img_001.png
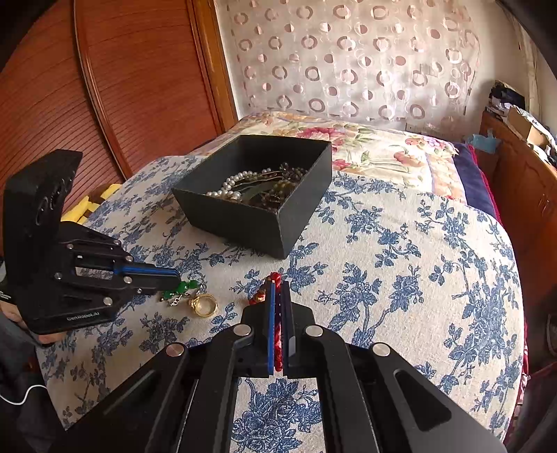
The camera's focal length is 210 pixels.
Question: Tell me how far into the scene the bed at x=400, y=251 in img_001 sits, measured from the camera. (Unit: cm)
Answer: ~17.4cm

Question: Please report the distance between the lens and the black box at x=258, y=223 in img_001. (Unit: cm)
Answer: ~16.5cm

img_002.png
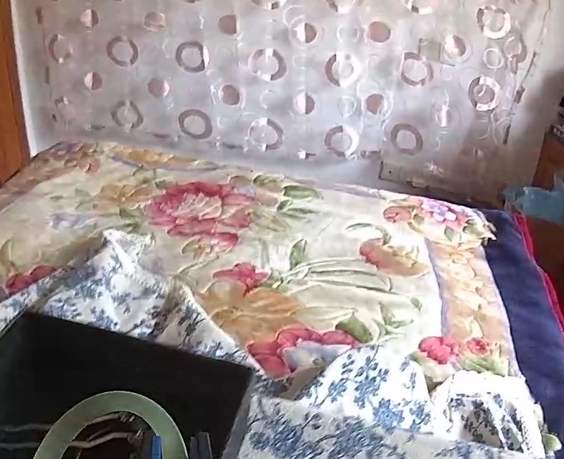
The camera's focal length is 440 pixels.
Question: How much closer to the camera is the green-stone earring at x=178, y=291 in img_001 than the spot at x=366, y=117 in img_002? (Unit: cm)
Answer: 173.7cm

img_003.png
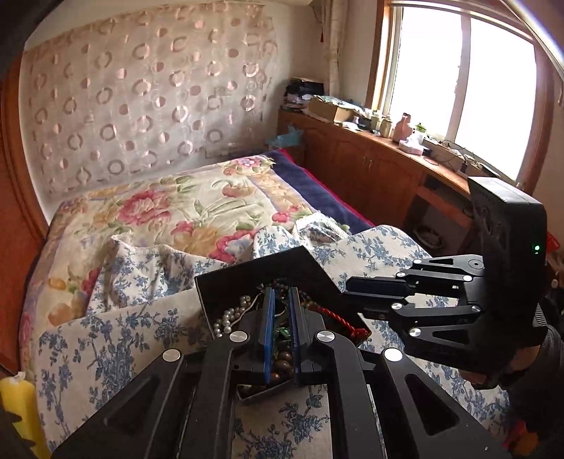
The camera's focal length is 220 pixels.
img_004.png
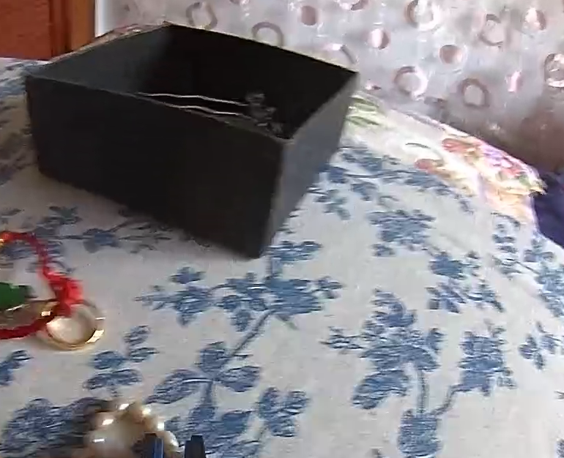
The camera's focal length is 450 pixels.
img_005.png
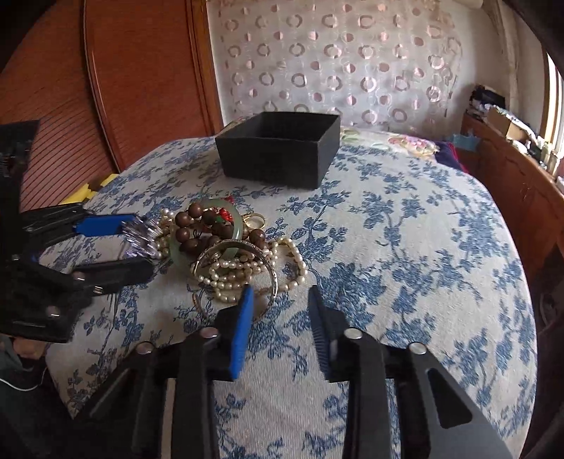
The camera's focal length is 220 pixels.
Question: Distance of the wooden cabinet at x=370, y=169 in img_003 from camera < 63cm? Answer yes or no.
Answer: no

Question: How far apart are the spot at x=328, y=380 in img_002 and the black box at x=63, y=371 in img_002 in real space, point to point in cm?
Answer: ~37.3cm

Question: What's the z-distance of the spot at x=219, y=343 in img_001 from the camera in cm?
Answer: ~7.0cm

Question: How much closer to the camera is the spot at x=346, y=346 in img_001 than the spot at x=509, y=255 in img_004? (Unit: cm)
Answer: 18.5cm

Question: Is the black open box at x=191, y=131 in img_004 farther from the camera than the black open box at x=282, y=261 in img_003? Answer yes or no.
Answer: no

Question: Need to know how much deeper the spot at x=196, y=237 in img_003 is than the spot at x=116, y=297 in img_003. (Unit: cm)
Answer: ~28.3cm

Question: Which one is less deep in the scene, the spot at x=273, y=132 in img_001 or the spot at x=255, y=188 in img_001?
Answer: the spot at x=255, y=188 in img_001

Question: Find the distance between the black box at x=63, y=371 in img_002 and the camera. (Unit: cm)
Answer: ~20.3cm

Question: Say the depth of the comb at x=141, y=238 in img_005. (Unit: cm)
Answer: ~12.5cm

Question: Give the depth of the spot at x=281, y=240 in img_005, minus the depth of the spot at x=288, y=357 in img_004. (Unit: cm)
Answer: 2.8cm

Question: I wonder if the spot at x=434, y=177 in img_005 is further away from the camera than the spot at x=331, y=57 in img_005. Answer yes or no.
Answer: no

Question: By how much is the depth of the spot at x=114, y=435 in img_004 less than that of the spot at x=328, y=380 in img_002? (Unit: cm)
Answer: 40.0cm

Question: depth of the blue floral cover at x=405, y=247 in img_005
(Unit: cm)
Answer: ~16.8cm

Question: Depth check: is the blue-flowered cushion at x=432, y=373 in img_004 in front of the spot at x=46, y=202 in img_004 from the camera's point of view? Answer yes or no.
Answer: yes

